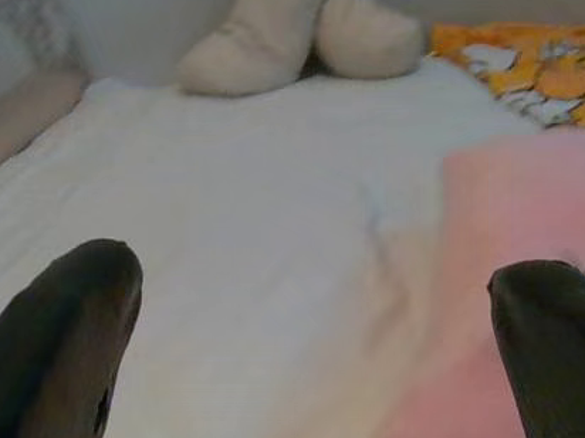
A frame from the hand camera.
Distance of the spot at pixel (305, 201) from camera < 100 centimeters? yes
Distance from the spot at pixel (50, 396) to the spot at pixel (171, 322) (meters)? 0.404 meters
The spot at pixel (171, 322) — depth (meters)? 0.457 meters
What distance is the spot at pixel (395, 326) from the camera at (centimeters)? 43.8 centimeters
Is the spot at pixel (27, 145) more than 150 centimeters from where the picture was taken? no
